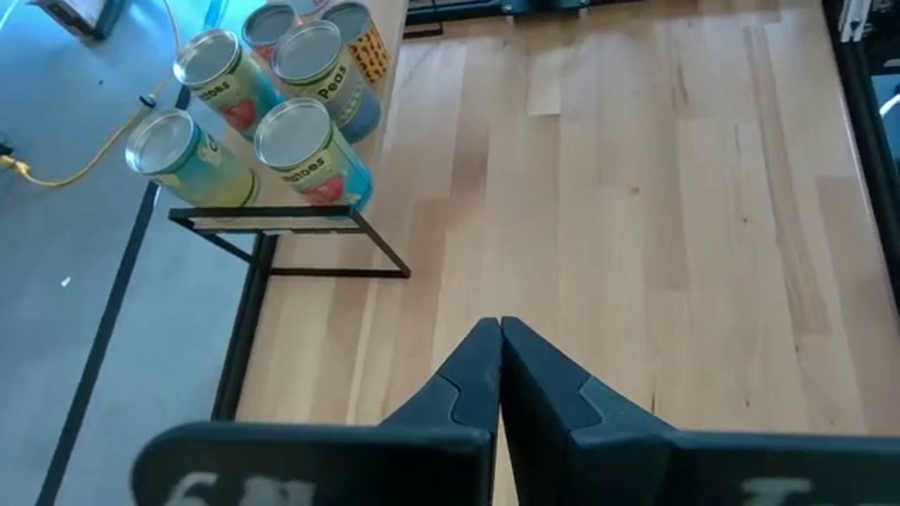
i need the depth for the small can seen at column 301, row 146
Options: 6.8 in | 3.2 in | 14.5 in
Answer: 14.5 in
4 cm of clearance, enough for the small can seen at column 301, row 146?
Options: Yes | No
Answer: No
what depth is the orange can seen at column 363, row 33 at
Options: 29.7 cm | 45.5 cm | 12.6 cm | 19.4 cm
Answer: 45.5 cm
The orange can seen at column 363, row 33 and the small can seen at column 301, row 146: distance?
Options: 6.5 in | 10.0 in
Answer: 6.5 in
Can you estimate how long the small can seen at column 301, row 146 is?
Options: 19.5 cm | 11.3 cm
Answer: 11.3 cm
